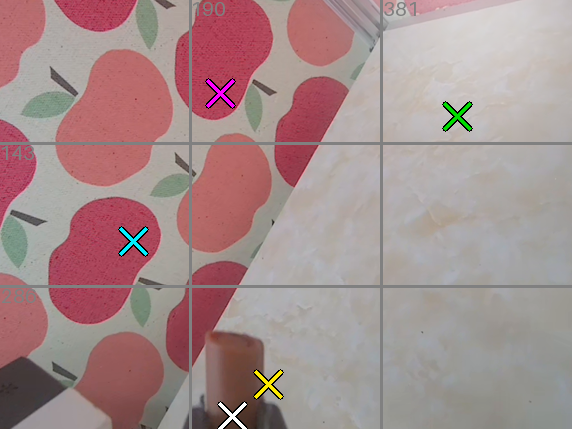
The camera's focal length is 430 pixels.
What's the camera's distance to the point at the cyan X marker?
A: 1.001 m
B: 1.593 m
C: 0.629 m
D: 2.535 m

C

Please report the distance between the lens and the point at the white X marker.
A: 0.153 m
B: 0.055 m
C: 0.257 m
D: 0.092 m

D

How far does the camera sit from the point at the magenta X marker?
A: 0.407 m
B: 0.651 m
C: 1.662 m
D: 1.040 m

B

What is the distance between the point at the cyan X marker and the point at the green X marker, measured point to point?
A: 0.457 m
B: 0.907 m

A

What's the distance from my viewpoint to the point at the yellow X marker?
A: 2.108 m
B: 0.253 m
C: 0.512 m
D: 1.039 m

C

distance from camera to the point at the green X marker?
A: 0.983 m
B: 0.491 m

B

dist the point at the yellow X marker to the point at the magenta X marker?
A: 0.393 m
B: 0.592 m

A

